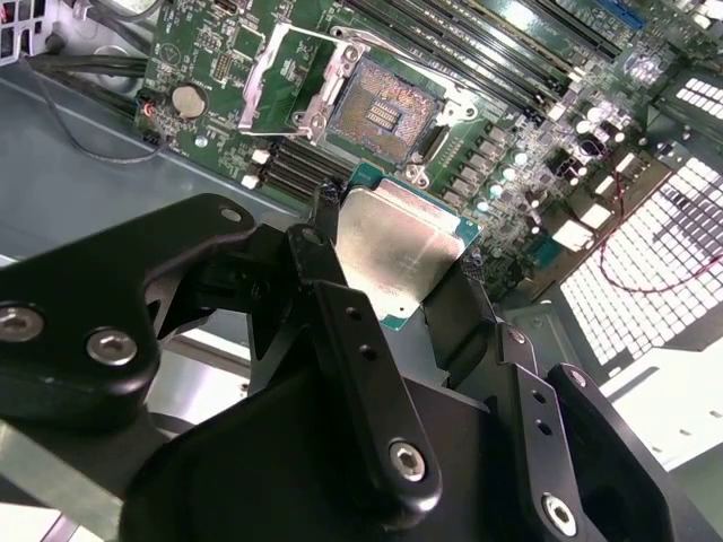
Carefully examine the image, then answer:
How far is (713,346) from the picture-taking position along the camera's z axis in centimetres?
20.2

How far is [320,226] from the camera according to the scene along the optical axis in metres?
0.12

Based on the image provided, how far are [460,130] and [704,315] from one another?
0.17 meters

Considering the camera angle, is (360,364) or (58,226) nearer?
(360,364)

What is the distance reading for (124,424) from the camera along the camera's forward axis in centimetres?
6.2

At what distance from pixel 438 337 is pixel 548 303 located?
20.4 cm

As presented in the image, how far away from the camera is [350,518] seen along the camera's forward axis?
61mm

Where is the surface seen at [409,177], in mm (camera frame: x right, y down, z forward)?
(34, -62, 307)

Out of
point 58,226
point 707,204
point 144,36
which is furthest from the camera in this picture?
point 144,36

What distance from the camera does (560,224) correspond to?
0.30 m

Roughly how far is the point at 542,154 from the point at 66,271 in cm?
29.4

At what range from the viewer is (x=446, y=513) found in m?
0.07

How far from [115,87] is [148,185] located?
0.09 meters

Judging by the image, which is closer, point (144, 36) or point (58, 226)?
point (58, 226)

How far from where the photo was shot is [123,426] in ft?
0.20

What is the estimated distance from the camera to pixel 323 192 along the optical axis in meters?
0.14

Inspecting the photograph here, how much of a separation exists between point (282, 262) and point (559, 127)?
9.80 inches

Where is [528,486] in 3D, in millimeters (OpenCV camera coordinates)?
(27, 35, 72)

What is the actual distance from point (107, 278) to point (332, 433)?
0.04 meters

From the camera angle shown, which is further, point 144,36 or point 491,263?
point 491,263

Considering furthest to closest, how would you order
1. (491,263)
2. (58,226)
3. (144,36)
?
(491,263) → (144,36) → (58,226)

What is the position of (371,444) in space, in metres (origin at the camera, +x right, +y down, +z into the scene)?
(0.002, 0.025, 0.064)

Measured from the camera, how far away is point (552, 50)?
0.847 ft
